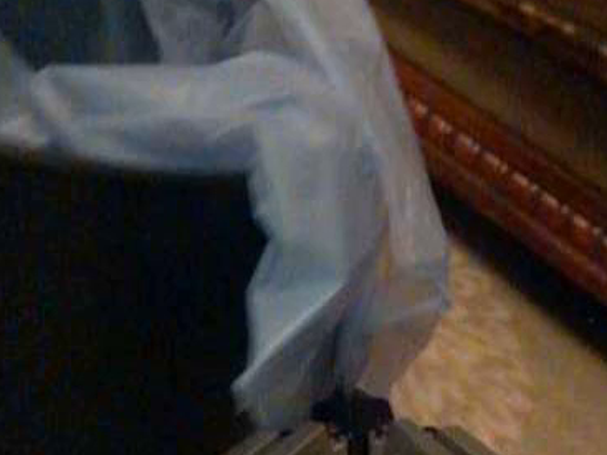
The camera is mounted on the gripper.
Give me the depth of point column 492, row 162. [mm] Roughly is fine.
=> 675
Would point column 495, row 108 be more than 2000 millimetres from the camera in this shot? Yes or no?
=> no
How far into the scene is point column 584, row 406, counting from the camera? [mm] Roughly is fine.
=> 611
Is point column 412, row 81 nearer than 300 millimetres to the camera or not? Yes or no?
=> no
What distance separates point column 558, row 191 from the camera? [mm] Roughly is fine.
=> 634
